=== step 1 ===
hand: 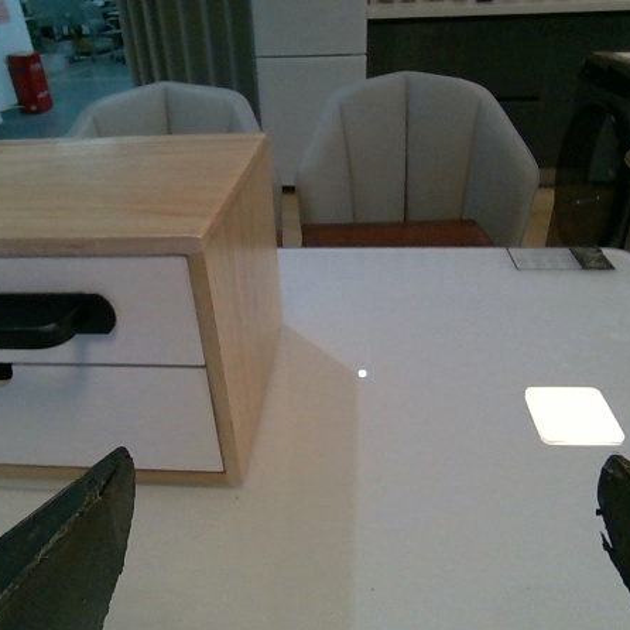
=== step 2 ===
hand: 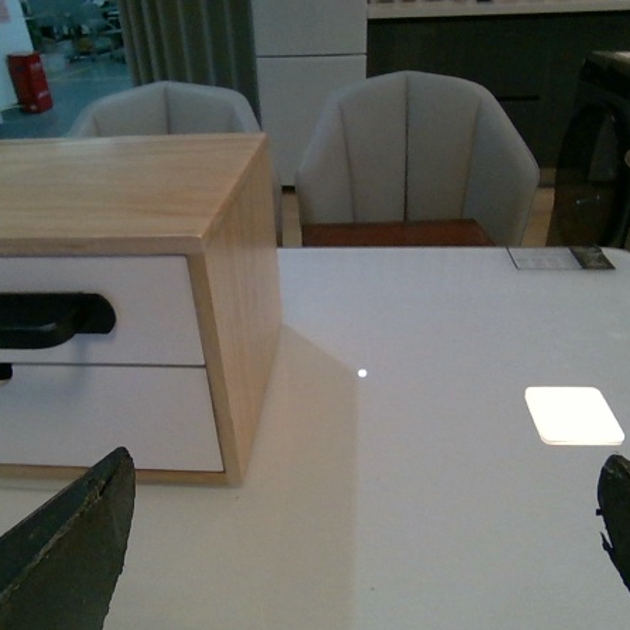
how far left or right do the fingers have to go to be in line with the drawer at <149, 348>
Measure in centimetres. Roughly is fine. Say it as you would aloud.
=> left: twelve centimetres
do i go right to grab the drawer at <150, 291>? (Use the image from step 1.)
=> no
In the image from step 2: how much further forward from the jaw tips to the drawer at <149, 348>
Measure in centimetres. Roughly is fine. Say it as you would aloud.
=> twenty-four centimetres
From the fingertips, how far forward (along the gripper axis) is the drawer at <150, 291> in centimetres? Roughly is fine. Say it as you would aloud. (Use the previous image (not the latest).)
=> twenty-four centimetres
